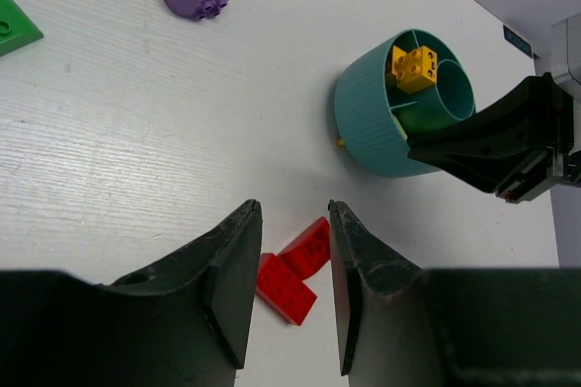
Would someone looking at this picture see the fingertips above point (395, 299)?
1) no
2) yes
2
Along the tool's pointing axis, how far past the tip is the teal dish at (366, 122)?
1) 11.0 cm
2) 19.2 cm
2
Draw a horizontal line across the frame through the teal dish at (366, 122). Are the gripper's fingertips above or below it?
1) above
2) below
2
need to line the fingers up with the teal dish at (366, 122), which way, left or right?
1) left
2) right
2
